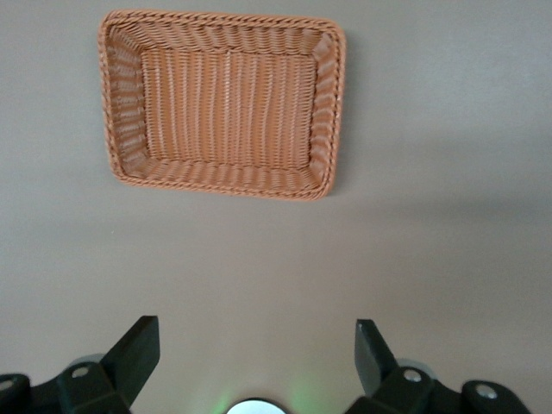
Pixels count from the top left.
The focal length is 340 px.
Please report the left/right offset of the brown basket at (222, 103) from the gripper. 0.078 meters to the left, more or less.
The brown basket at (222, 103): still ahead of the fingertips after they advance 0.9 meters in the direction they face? no
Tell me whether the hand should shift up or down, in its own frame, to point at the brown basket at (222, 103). Shift up.
